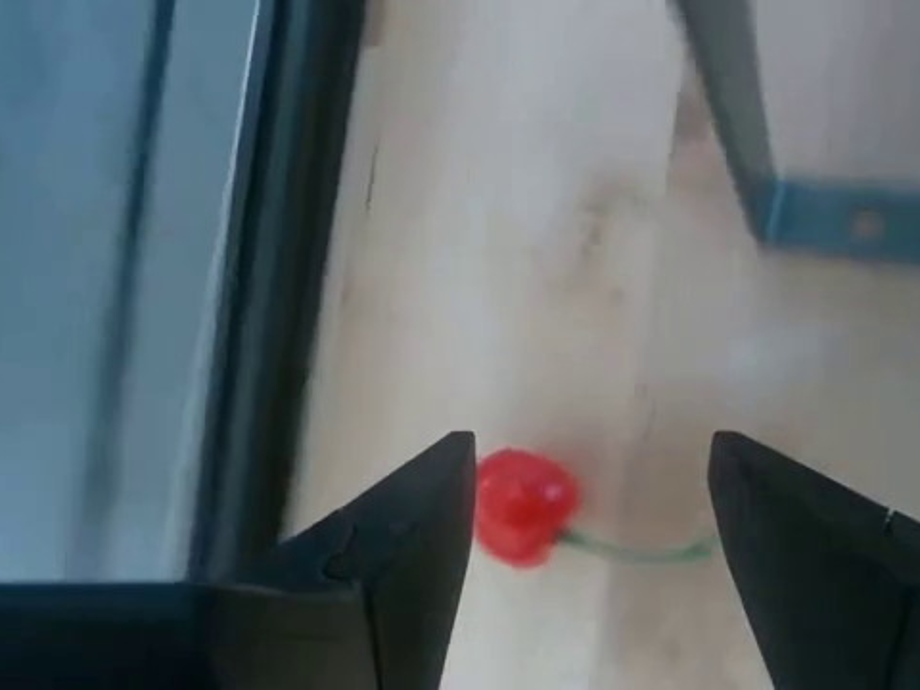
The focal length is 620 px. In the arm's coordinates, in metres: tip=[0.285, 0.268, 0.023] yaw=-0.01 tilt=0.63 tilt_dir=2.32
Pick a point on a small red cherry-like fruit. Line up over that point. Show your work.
Small red cherry-like fruit: at (528, 505)
Where the gripper would land: (651, 449)
Gap right in the image ≈ -0.024 m
Gap up in the image ≈ -0.011 m
Image right, in the arm's axes = (cos(yaw), sin(yaw)) = (cos(-0.01), sin(-0.01)) = (1.000, -0.010)
Image up, in the arm's axes = (-sin(yaw), cos(yaw)) = (0.010, 1.000)
Move = gap right * image right + gap up * image up = -0.024 * (1.000, -0.010) + (-0.011) * (0.010, 1.000) = (-0.024, -0.011) m
New position = tip + move = (0.285, 0.268) + (-0.024, -0.011) = (0.261, 0.257) m
Length of the move = sqrt((-0.024)^2 + (-0.011)^2) = 0.026 m
Lined up before moving (within 0.02 m)? 0.026 >= 0.02, so no
